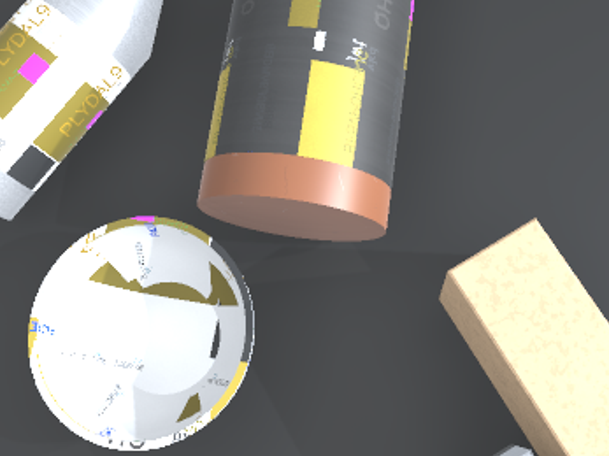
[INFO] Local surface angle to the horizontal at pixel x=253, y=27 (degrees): 34°
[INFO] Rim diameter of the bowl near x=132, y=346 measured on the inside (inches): 3.0 inches
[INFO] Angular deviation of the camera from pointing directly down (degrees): 13°
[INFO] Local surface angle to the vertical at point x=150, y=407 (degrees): 36°
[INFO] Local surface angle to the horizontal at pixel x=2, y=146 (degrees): 40°
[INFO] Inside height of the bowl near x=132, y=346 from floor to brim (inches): 1.4 inches
